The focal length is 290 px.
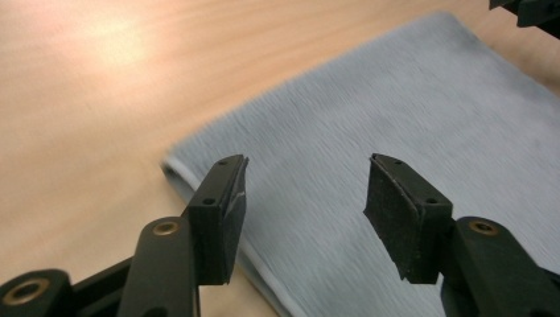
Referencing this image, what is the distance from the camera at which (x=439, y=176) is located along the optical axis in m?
0.208

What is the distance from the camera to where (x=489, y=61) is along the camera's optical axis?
32.2 centimetres

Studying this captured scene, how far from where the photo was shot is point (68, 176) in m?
0.144

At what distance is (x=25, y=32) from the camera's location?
189 mm

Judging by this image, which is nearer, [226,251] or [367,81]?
[226,251]

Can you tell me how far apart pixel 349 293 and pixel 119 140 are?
0.150 meters

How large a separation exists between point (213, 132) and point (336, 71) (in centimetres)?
11.9

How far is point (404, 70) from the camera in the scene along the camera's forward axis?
0.862 ft

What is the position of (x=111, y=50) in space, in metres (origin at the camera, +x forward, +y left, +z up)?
(0.198, 0.117, 0.075)

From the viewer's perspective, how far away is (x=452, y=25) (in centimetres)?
33.5

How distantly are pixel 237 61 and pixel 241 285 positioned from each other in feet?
0.537

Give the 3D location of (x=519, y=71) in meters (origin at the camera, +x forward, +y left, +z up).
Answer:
(0.329, -0.277, 0.101)

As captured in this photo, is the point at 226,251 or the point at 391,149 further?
the point at 391,149

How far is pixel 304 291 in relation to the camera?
5.59 inches

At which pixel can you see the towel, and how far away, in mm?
(408,119), 228 mm

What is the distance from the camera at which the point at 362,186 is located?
0.187 meters

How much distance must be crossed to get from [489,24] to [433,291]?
416mm

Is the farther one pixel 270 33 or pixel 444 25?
pixel 444 25
